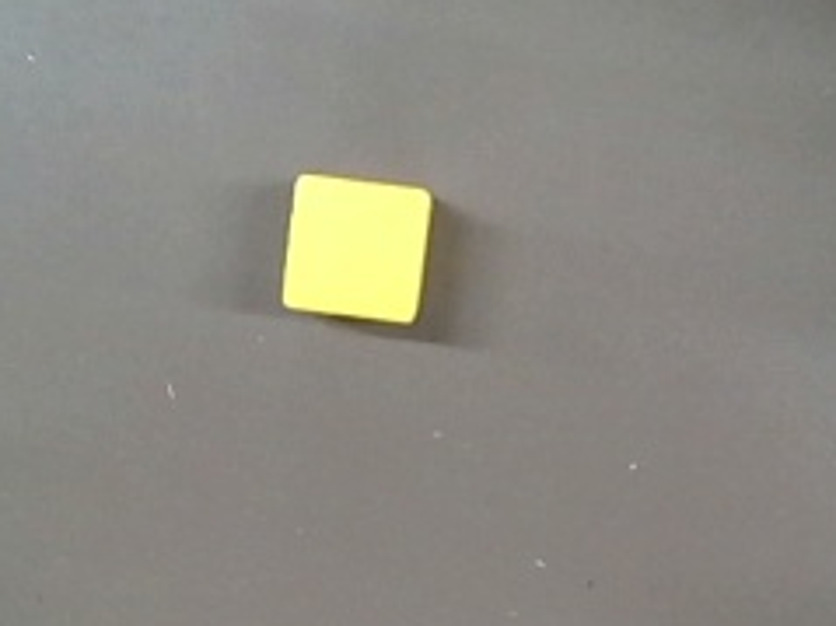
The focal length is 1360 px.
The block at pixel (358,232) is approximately 5.0 cm in width.
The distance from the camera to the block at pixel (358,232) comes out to 49.7 cm.
